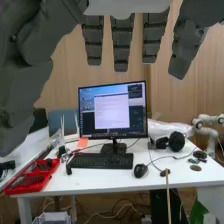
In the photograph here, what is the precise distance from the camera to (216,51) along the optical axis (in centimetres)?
252.0

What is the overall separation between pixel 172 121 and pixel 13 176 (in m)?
2.520

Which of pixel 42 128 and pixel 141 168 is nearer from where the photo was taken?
pixel 141 168

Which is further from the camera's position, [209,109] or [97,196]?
[209,109]

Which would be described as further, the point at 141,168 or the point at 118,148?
the point at 118,148

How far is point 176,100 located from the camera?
2.604m

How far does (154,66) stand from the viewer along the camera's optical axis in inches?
100.96

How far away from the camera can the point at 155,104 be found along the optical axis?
2623 mm

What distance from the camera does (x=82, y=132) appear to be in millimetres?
1099

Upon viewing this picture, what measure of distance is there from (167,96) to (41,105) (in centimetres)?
251.7

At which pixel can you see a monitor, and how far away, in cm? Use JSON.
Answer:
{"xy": [112, 111], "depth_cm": 107.2}

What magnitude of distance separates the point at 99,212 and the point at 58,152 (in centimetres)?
82.8

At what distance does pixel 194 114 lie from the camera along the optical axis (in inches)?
102.88

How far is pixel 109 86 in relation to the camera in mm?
1082

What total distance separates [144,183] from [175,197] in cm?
47.2

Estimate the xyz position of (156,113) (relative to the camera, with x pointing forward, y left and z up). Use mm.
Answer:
(2618, -823, -28)

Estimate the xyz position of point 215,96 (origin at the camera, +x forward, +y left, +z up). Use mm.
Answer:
(2588, -1945, 216)

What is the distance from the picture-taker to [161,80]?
2.582 meters
